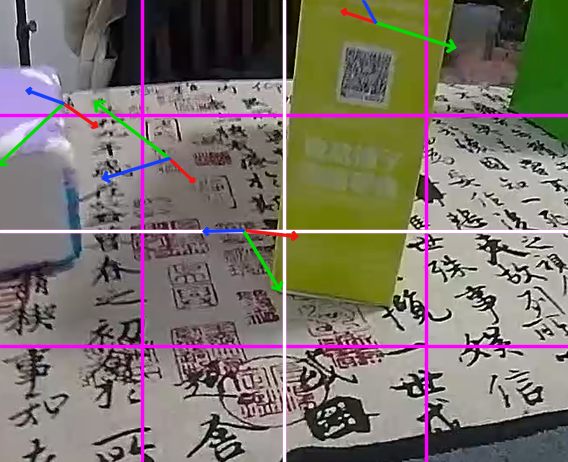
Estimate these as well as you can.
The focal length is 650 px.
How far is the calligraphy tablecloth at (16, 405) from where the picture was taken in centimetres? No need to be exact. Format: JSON {"result_cm": 20}
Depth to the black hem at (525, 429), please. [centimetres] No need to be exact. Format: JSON {"result_cm": 20}
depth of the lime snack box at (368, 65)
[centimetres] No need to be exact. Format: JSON {"result_cm": 22}
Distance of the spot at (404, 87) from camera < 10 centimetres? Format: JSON {"result": false}
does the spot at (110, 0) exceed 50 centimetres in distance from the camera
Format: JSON {"result": true}
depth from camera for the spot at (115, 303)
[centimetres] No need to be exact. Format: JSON {"result_cm": 26}
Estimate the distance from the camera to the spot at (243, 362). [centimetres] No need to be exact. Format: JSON {"result_cm": 23}
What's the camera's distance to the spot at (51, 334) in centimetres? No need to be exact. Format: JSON {"result_cm": 24}
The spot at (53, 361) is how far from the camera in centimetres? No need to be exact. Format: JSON {"result_cm": 23}
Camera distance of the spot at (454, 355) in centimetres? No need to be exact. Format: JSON {"result_cm": 24}
